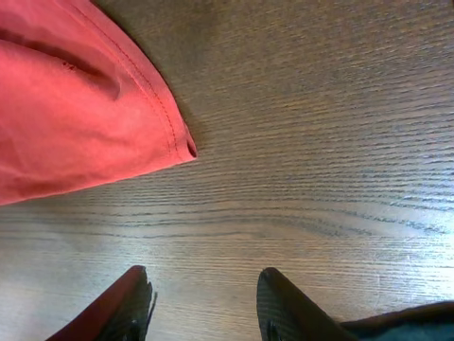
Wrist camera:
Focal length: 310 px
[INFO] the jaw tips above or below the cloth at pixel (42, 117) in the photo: below
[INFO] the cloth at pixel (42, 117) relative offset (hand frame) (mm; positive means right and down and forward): [-118, -13, +145]
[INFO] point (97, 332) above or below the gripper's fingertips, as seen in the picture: below
